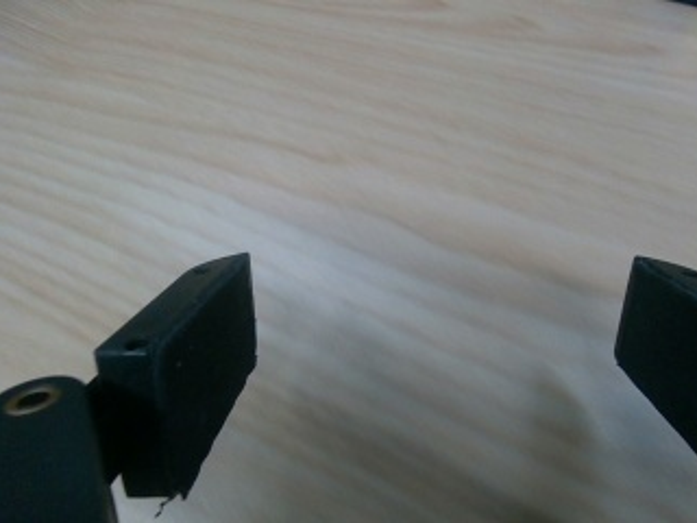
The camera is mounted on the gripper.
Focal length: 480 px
Looking through the camera, the spot at (x=554, y=55) is about 6.7 in away.
The estimated distance from the spot at (x=669, y=480) to the spot at (x=578, y=436) is 0.8 in.
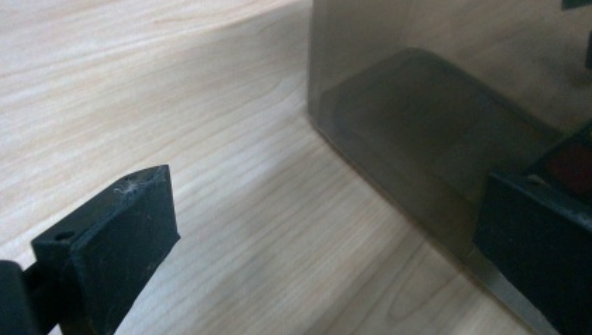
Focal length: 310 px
Looking through the camera, the spot at (x=269, y=38) is about 8.4 in away.
The estimated distance from the spot at (x=241, y=234) to the spot at (x=190, y=127) is 2.6 in.
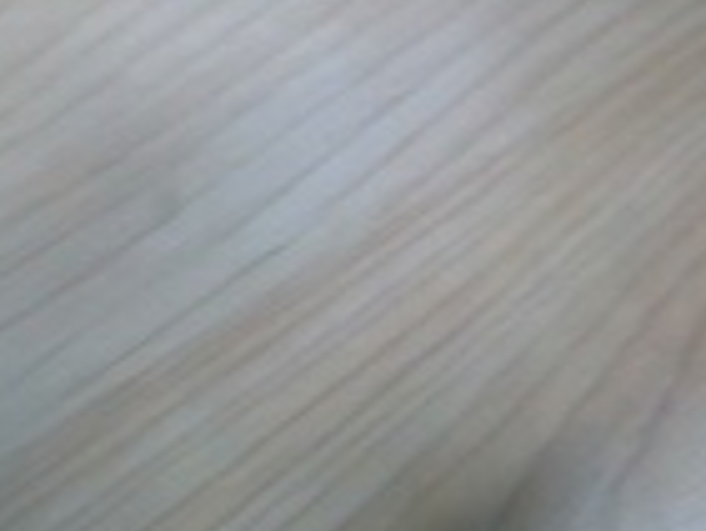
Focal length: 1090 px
Looking through the camera, the spot at (x=337, y=117) is about 5.6 in away.
The estimated distance from the spot at (x=583, y=388) to the spot at (x=638, y=358) is 0.3 in.
